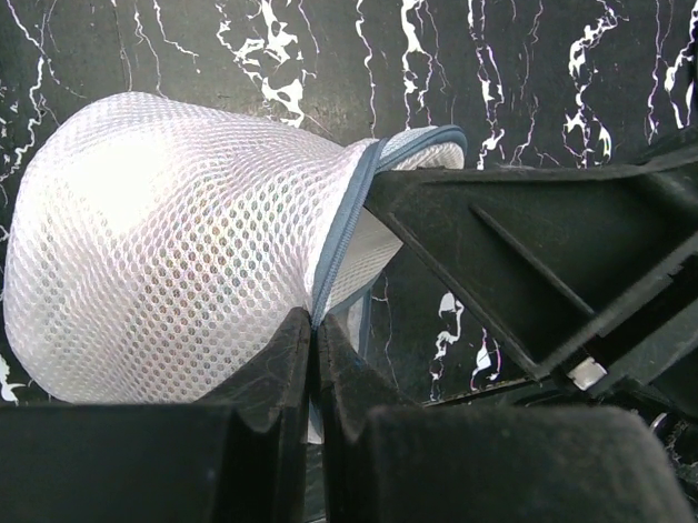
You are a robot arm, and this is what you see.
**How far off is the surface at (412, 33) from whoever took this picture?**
Depth: 344 mm.

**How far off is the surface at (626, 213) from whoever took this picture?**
Depth: 143 mm.

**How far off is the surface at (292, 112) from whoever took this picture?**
Depth: 320 mm.

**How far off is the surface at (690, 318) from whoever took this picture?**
Depth: 134 mm.

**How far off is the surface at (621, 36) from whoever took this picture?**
Depth: 413 mm.

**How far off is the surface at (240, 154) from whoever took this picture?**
Depth: 179 mm.

